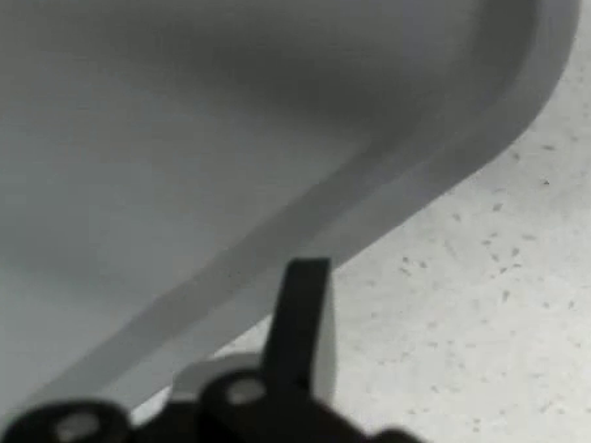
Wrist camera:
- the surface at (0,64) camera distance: 0.280 metres.
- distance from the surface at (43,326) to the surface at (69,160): 0.062 metres.
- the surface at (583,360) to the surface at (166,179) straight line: 0.142 metres.
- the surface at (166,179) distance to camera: 0.289 metres.
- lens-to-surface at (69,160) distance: 0.291 metres.
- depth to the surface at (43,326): 0.322 metres.
